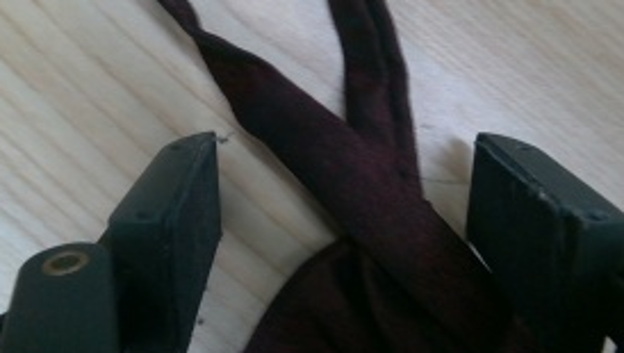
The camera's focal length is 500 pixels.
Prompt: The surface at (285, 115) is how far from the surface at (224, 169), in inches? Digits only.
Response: 0.8

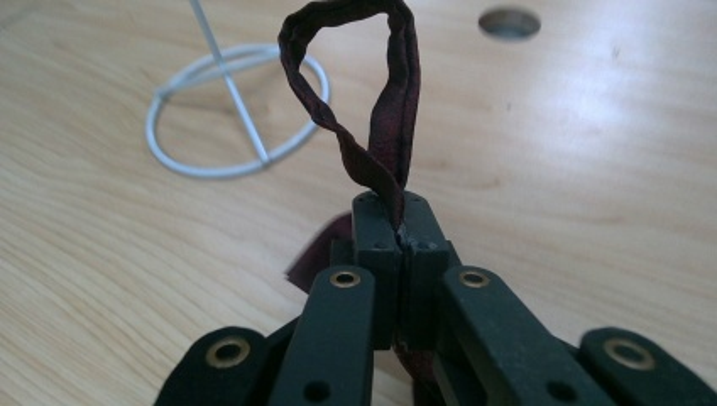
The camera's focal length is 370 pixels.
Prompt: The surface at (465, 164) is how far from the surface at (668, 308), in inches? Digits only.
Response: 4.7

